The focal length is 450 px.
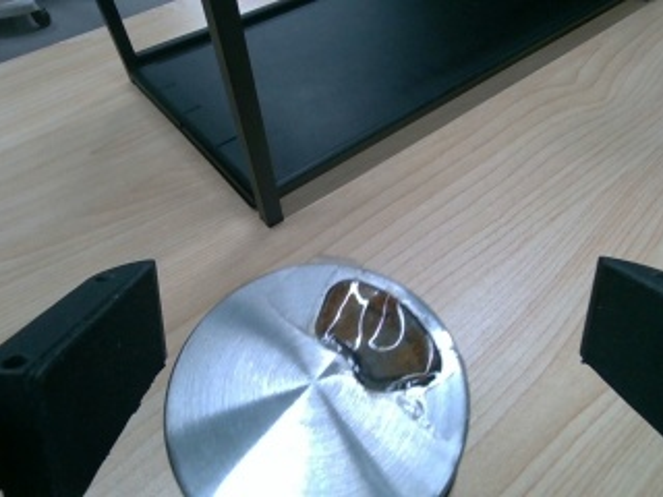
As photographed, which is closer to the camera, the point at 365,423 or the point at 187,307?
the point at 365,423

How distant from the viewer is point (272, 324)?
3.30 inches

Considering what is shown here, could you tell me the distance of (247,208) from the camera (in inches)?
9.57

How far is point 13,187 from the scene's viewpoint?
0.263m

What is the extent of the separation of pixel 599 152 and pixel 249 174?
0.648 ft

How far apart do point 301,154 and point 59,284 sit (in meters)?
0.141

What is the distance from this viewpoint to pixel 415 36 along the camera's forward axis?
0.327 m

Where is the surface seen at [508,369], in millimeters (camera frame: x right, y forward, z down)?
(70, 179, 48)

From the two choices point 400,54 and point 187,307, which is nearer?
point 187,307

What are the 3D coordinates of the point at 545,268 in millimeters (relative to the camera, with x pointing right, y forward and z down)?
(99, 209, 9)

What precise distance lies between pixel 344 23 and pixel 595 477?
1.071 ft

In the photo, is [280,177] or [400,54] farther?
[400,54]

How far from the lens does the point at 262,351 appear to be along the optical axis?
0.081m

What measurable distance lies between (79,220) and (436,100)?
0.220 meters

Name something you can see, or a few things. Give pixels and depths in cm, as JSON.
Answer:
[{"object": "round silver lid", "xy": [318, 398], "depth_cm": 7.5}]

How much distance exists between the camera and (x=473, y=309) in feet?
0.646

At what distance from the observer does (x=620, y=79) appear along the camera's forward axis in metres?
0.301

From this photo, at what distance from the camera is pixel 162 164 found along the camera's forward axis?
0.888 ft
